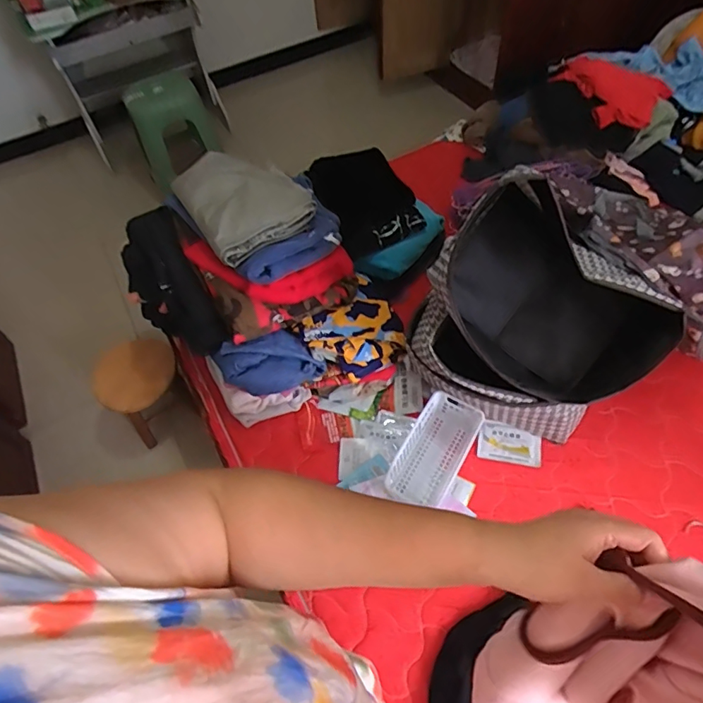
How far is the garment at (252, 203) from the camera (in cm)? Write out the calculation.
Endpoints: (209, 151), (272, 243)
Physical span ≈ 26.2 cm
Span in pixels = sqrt((272 - 209)^2 + (243 - 151)^2) = 112 px
Focal length ≈ 490 px
Distance = focal length * physical span / span in pixels = 490 * 26.2 / 112 = 114.6 cm
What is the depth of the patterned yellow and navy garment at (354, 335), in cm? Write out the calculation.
Endpoints: (318, 381), (399, 318)
Physical span ≈ 24.8 cm
Span in pixels = sqrt((399 - 318)^2 + (381 - 318)^2) = 103 px
Distance = focal length * physical span / span in pixels = 490 * 24.8 / 103 = 118.0 cm
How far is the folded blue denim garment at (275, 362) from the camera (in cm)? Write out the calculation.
Endpoints: (224, 381), (317, 359)
Physical span ≈ 22.1 cm
Span in pixels = sqrt((317 - 224)^2 + (381 - 359)^2) = 96 px
Distance = focal length * physical span / span in pixels = 490 * 22.1 / 96 = 112.8 cm
